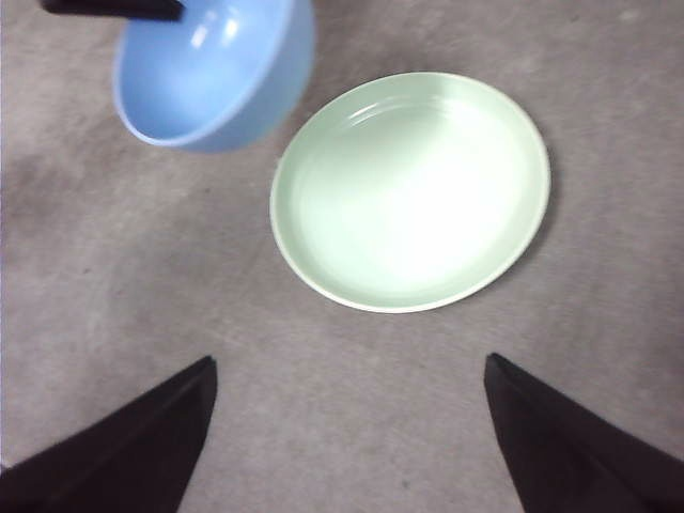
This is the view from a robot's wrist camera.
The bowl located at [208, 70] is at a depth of 13.2 in.
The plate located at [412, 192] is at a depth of 14.4 in.
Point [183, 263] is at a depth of 15.5 in.
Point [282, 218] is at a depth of 14.6 in.
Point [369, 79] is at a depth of 17.0 in.
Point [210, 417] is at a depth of 4.6 in.
